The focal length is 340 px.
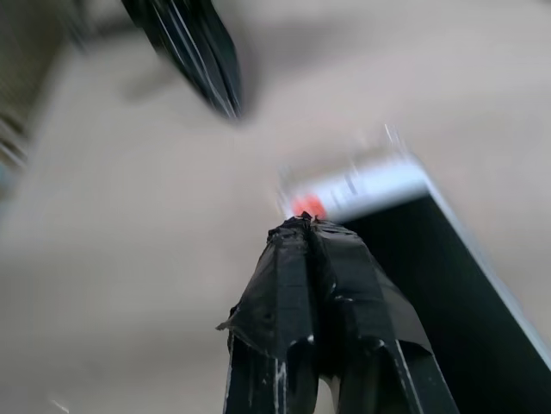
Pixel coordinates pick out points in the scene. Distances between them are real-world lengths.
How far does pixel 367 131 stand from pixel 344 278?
0.357ft

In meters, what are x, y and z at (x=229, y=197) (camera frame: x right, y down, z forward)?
(-0.019, -0.004, 0.152)

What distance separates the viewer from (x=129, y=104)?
8.04 inches

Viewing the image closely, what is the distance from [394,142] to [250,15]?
0.147 m

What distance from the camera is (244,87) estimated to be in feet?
0.623

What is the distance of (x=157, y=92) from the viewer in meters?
0.204

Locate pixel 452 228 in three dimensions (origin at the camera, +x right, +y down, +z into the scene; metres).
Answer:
(0.066, 0.008, 0.123)

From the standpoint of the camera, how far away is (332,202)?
140 millimetres

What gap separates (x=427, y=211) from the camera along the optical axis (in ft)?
0.421

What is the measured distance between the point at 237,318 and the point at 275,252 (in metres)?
0.018

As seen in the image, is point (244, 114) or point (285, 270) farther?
point (244, 114)

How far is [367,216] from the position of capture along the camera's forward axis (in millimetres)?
133

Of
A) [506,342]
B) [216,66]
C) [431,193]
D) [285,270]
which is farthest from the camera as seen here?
[216,66]

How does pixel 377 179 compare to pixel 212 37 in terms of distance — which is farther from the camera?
pixel 212 37

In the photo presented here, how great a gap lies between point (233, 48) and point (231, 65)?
1.2cm

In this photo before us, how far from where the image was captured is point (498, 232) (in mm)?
119

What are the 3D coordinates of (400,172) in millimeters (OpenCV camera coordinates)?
(54, -14, 141)

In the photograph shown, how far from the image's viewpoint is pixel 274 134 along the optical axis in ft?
0.546

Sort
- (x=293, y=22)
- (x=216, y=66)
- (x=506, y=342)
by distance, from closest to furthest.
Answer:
1. (x=506, y=342)
2. (x=216, y=66)
3. (x=293, y=22)

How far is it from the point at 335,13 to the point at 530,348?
0.203 m

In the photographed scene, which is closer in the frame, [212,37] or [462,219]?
[462,219]

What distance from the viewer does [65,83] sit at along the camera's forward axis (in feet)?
0.768
